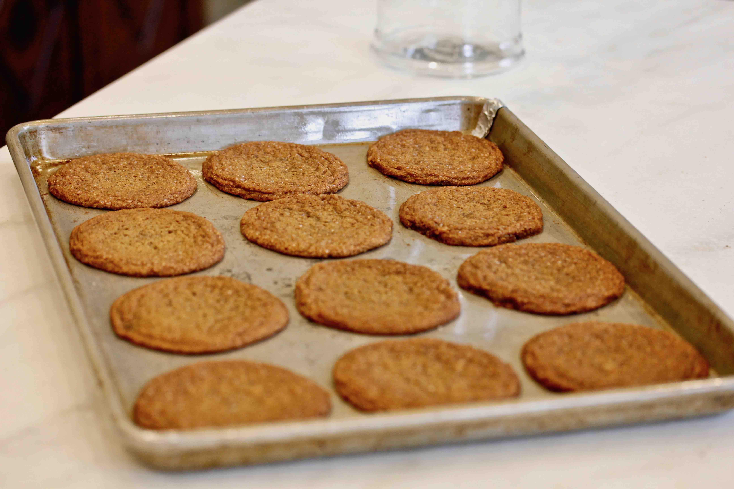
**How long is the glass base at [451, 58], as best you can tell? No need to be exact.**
around 122 mm

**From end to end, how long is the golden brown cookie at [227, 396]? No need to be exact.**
Roughly 91 mm.

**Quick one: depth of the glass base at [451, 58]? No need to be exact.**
Roughly 918 mm.

